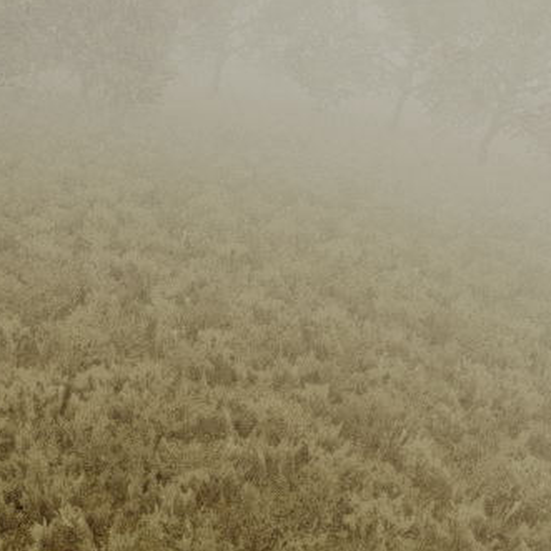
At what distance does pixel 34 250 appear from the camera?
8.23 metres

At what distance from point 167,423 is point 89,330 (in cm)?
186

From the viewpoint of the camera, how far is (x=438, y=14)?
63.7ft

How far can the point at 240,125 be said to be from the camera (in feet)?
68.9

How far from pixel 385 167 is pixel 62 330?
50.4ft

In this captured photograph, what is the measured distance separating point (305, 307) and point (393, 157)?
1308 centimetres

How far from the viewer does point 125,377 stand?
5.95 metres

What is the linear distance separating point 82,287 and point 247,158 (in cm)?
1003

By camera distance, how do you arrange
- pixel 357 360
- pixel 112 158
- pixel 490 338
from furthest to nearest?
pixel 112 158 → pixel 490 338 → pixel 357 360

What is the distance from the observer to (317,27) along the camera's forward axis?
24888mm

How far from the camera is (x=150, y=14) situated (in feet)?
59.4

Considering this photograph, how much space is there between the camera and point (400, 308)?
26.5 feet

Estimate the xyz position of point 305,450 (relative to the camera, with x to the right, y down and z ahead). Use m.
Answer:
(0.29, 1.75, 5.28)

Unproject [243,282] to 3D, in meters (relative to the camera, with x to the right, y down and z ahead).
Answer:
(-0.53, 0.12, 8.78)

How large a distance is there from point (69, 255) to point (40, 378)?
348 centimetres

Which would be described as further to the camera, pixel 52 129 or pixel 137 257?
pixel 52 129

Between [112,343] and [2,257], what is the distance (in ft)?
9.81

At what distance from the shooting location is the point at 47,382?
535 centimetres

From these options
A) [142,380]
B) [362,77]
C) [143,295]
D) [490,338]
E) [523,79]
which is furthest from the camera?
[362,77]

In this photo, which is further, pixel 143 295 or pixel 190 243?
pixel 190 243

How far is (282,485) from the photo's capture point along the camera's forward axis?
501 cm

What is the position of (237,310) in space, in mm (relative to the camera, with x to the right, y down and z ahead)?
(-544, 494, 7444)

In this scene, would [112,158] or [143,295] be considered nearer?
[143,295]
